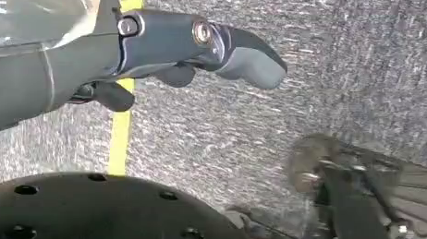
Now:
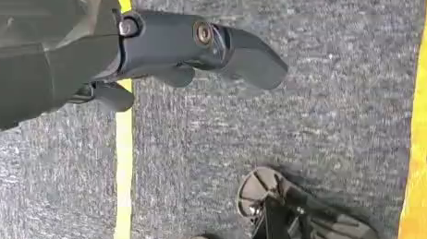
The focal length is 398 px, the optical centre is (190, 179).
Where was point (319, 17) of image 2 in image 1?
out of view
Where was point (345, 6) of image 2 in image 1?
out of view
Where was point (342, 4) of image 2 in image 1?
out of view
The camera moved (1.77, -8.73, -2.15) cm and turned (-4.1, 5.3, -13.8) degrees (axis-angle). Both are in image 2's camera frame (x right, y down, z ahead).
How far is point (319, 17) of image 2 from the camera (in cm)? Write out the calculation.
Same point in image 1: out of view, so can't triangulate
Depth: about 54.7 cm
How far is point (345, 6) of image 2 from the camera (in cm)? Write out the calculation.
Same point in image 1: out of view, so can't triangulate
Depth: about 53.0 cm
